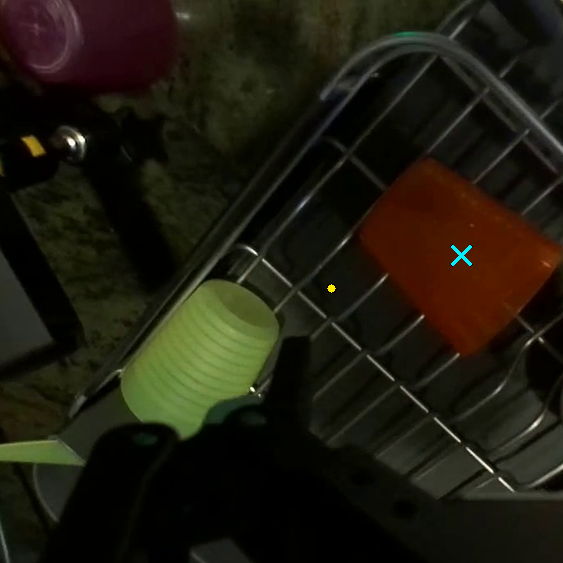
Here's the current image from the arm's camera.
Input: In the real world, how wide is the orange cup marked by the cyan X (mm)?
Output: approximately 89 mm
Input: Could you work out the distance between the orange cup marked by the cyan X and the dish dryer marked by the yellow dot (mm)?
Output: approximately 127 mm
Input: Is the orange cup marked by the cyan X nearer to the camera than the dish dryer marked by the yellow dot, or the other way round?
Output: the orange cup
